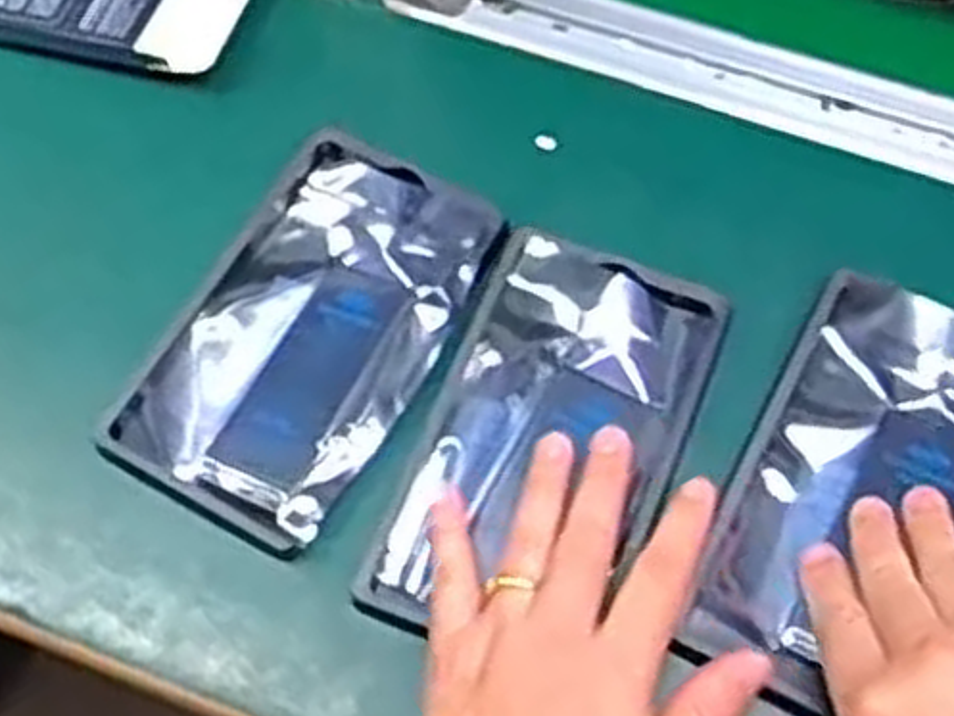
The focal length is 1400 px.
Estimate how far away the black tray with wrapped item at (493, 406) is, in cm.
52.2
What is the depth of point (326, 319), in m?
0.538
